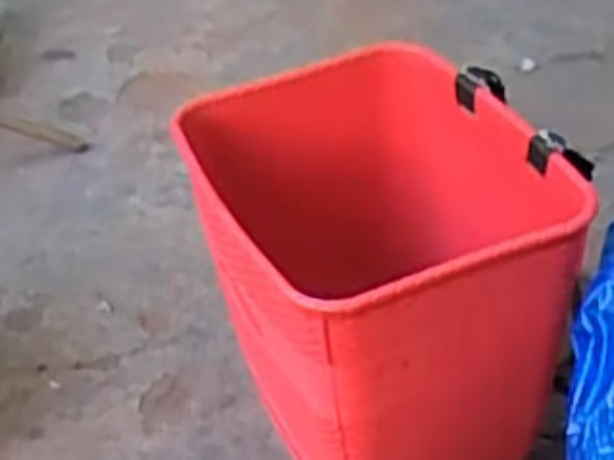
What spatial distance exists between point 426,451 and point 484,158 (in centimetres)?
27.7

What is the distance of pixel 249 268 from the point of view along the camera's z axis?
0.894 meters

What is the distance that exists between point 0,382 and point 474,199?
0.601 metres

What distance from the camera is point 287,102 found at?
105.6 centimetres

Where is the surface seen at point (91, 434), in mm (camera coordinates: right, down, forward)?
(-236, 223, 1200)

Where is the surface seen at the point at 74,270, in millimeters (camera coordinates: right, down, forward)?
(-303, 53, 1440)

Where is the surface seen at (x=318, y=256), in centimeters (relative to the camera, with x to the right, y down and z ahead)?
(1.1, 2.6, 106.6)

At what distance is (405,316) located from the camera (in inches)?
33.05

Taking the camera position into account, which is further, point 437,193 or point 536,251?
point 437,193

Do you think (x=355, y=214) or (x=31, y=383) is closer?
(x=355, y=214)

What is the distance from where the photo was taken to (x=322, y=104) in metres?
1.064

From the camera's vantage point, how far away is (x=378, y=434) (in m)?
0.919

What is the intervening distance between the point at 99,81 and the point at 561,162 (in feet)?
3.586

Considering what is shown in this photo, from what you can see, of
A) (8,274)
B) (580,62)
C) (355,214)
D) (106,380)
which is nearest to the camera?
(355,214)

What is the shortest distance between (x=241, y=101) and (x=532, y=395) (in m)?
0.379

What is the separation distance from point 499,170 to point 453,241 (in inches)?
3.21

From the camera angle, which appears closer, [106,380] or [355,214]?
[355,214]

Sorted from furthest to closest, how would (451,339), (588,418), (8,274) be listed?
(8,274), (451,339), (588,418)

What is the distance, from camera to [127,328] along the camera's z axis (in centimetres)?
132.7

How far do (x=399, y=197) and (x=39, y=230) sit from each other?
2.148 ft

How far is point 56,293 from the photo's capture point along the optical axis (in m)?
1.413

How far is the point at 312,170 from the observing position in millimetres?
1058

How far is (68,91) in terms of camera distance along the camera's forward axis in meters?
1.827
